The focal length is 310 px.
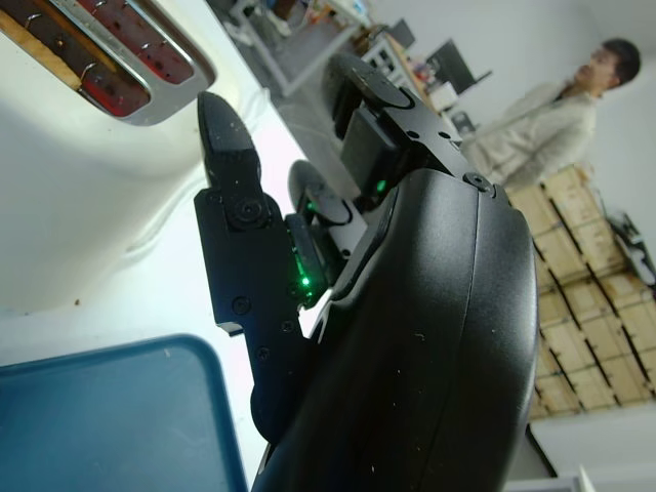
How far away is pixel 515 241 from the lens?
0.234 feet

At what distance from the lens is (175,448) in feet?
0.720

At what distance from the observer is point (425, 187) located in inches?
2.83

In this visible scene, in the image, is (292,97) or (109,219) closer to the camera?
(109,219)

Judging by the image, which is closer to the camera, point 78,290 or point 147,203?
point 147,203

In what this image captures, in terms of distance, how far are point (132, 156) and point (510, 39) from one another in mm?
4133

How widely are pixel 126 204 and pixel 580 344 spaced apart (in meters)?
3.964

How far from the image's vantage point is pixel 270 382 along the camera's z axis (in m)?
0.065

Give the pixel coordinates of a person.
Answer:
[558, 108]

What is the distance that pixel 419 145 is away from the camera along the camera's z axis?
0.296 ft

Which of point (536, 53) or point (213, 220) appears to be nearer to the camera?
point (213, 220)

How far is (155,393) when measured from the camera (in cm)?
22.4

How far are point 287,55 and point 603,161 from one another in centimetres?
315.9

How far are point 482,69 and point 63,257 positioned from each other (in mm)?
4067

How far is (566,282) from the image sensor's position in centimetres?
302.2

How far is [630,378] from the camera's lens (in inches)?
106.15

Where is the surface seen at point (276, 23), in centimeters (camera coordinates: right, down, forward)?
(-41.5, -210.9, 296.2)

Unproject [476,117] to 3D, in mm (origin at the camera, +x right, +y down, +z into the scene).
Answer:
(1746, -1390, 3434)
